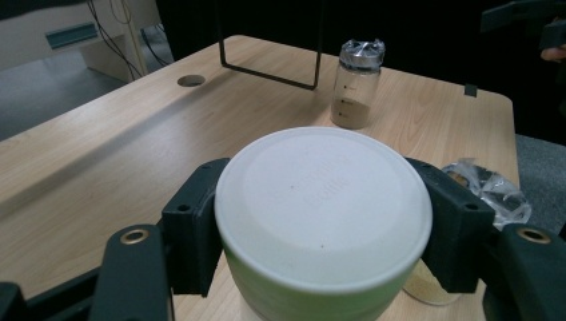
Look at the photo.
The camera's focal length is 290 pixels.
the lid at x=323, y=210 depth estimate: 0.076m
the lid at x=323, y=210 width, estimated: 0.058m
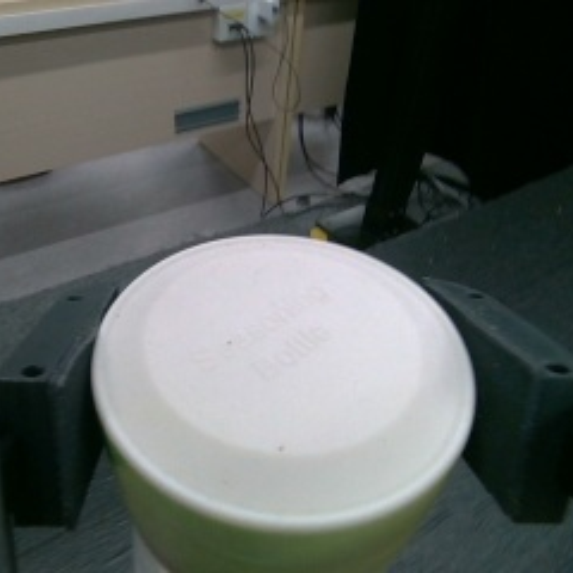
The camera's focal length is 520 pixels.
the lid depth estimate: 0.073m
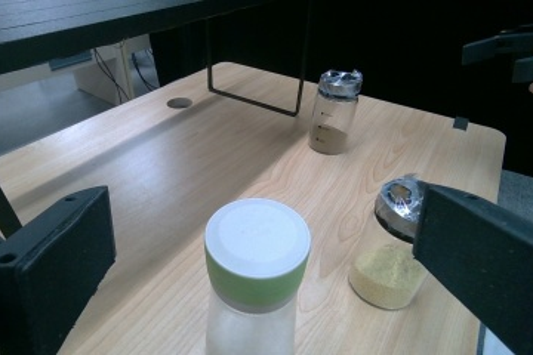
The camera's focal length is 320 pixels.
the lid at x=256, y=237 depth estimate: 0.198m
